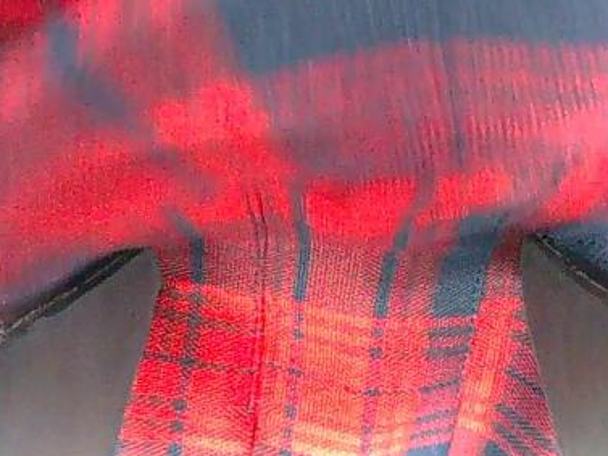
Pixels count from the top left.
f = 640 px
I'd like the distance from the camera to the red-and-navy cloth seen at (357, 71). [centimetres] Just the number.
12
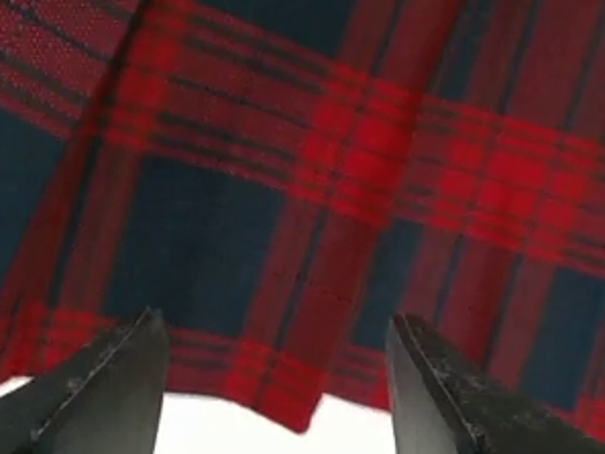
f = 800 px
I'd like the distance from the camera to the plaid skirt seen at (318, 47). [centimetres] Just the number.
24
